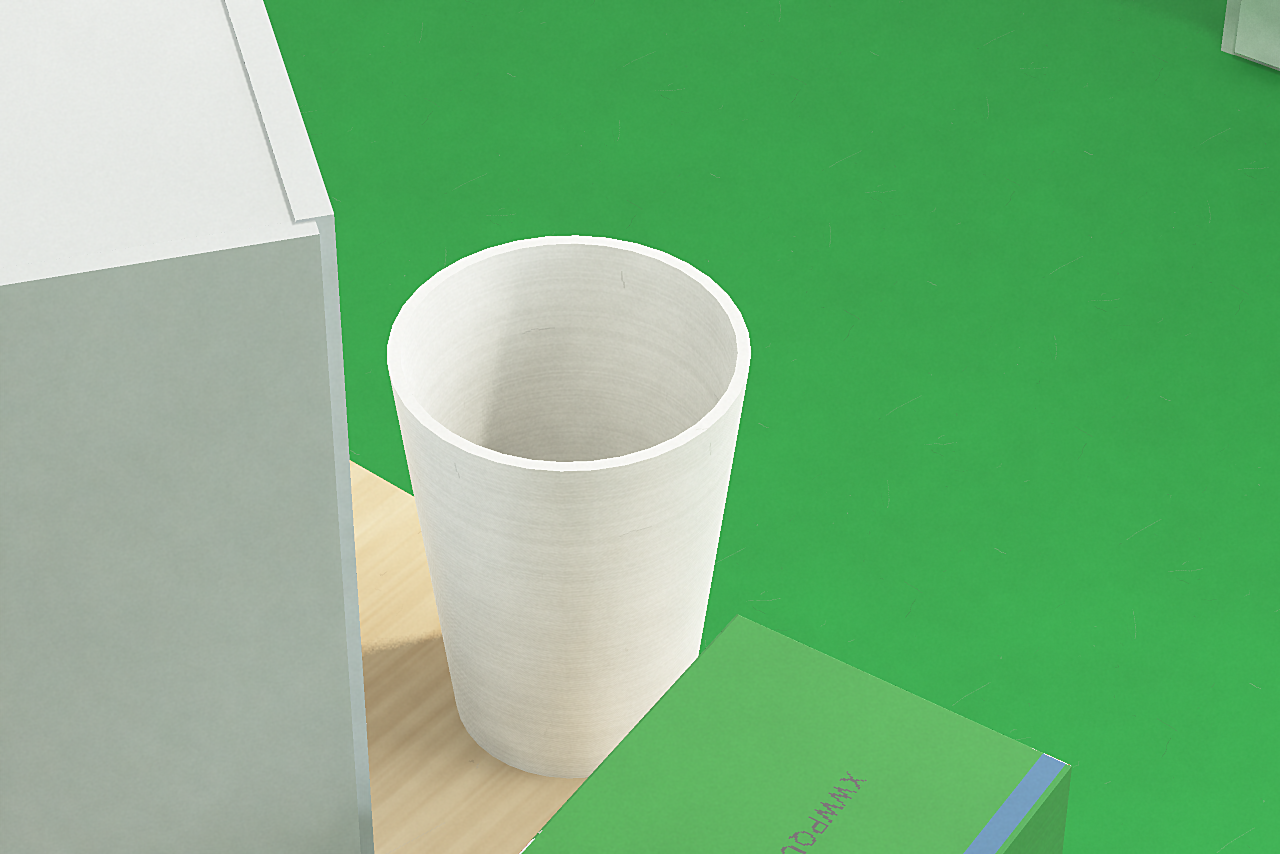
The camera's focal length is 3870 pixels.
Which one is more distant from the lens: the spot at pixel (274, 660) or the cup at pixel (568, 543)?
The cup at pixel (568, 543) is further.
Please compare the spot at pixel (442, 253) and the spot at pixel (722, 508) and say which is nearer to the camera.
The spot at pixel (722, 508) is in front.
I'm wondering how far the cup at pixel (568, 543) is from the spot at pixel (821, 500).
~1.28 m
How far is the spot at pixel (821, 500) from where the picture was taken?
Maybe 2.14 m.
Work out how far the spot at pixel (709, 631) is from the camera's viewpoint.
I'd estimate 2.06 m.
